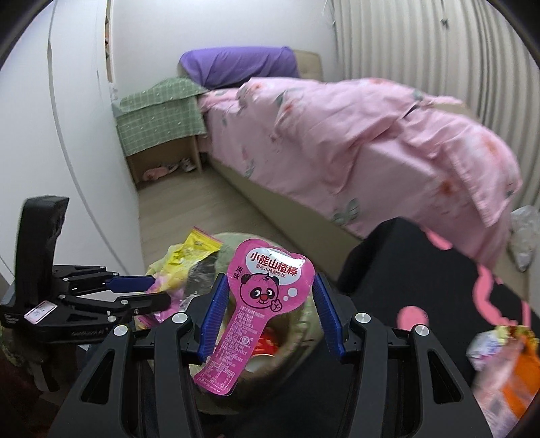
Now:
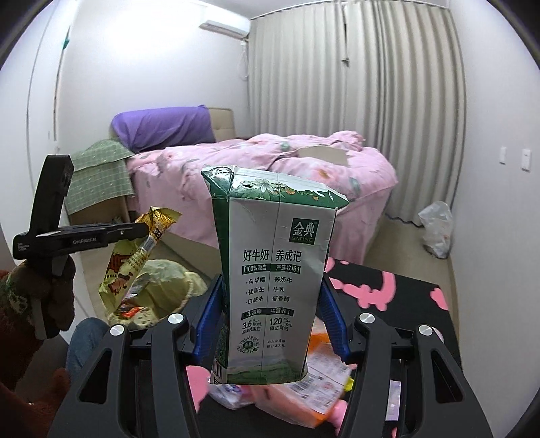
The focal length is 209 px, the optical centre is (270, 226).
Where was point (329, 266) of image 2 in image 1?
[488, 285]
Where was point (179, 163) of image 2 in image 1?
[272, 95]
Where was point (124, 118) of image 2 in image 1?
[195, 55]
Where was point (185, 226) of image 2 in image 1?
[272, 174]
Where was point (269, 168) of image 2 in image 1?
[406, 117]
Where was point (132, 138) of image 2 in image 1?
[205, 76]
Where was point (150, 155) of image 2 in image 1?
[227, 92]
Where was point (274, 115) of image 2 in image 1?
[368, 67]
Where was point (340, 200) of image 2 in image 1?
moved
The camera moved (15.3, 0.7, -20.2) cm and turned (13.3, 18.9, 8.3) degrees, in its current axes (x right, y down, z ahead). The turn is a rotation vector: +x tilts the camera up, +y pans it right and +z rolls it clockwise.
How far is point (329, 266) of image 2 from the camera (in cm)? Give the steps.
Same point in image 1: (488, 285)
Lens distortion: too large to triangulate
Depth by eye ~ 46.7 cm
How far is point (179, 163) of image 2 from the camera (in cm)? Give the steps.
Same point in image 1: (272, 95)
Lens distortion: too large to triangulate
Depth by eye ~ 80.6 cm
